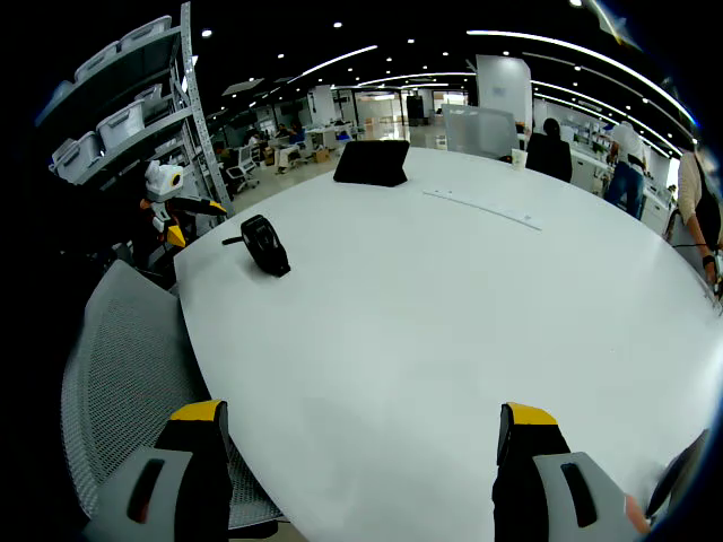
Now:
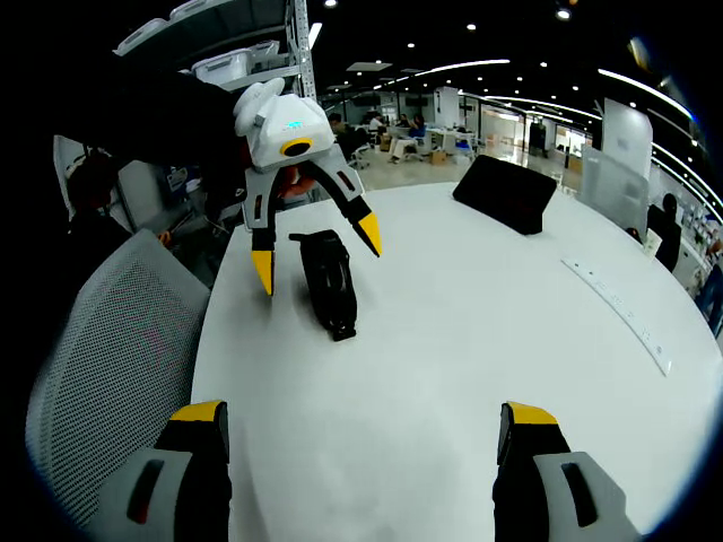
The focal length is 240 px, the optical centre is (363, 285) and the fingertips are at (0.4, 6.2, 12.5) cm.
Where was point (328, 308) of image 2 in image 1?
[269, 264]
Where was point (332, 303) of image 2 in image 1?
[272, 252]
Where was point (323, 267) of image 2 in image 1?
[260, 230]
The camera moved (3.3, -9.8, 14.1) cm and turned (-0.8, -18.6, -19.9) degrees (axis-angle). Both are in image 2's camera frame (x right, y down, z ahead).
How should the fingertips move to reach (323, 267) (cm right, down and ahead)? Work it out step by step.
In image 1: (260, 230)
Lens distortion: too large to triangulate
Depth by eye ≈ 23.7 cm
Right of the camera = (x − centre x) × depth / focal length = (323 − 363) × 23.7 / 240 = -4.0 cm
Down from the camera = (y − centre y) × depth / focal length = (267 − 285) × 23.7 / 240 = -1.8 cm
From the fingertips = (right, down, depth) − fingertips = (-4.0, -1.8, 23.7) − (0.4, 6.2, 12.5) = (-4.4, -8.0, 11.2) cm
Would the fingertips close on that exact spot? no
